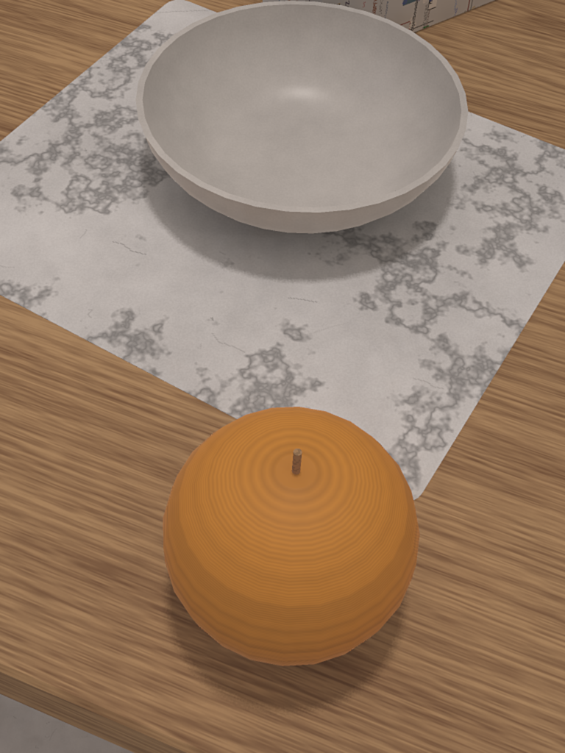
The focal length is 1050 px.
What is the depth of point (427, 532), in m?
0.386
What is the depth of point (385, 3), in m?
0.543
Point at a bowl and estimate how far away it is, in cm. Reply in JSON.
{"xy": [301, 115], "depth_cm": 52.1}
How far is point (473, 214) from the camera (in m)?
0.489
